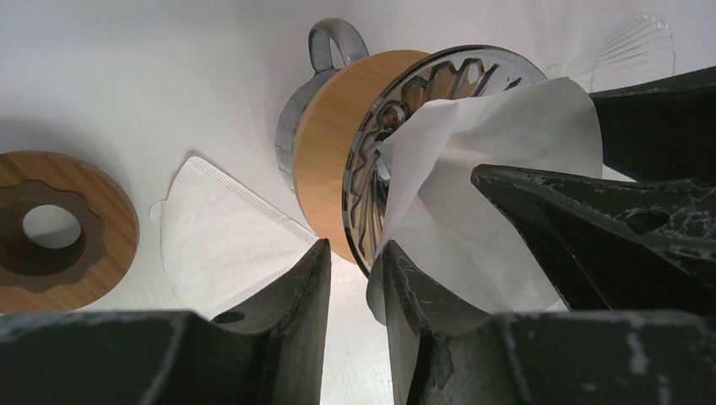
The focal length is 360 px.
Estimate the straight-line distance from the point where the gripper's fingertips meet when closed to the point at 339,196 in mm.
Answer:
44

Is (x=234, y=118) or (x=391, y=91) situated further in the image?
(x=234, y=118)

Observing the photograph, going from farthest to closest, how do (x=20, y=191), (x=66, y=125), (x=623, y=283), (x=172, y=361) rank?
(x=66, y=125) → (x=20, y=191) → (x=623, y=283) → (x=172, y=361)

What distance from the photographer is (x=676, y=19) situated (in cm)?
40.3

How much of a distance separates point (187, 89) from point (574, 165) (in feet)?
0.767

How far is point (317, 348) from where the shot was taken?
0.322 ft

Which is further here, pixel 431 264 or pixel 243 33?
pixel 243 33

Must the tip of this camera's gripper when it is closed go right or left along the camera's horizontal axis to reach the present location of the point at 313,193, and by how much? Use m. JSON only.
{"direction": "left", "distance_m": 0.022}

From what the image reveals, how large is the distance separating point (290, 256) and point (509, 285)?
18.7 cm

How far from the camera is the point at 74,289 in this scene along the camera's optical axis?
22.4cm

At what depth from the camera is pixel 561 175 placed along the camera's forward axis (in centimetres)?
12.2

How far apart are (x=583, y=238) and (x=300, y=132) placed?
0.416 feet

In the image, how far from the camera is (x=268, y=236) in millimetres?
289

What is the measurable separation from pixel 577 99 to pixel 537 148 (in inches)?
0.90

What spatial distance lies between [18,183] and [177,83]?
10.5 cm

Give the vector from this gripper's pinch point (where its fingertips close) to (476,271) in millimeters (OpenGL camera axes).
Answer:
(53, -12, -11)

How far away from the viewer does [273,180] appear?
0.915ft

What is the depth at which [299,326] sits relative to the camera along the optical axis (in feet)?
0.230

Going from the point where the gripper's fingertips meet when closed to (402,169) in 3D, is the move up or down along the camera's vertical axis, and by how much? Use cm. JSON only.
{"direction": "up", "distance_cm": 3.1}

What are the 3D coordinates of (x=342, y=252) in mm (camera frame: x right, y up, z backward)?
(-9, -27, -197)

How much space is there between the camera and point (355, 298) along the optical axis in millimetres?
334

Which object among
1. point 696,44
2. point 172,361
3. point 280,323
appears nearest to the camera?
point 172,361

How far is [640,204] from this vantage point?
9.3 cm

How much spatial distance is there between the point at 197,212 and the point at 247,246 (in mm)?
46

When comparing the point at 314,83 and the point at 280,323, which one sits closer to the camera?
the point at 280,323

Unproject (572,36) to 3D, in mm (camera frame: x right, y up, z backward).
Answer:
(211, 165, -355)

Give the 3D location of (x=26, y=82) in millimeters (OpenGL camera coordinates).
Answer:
(-195, 71, -211)
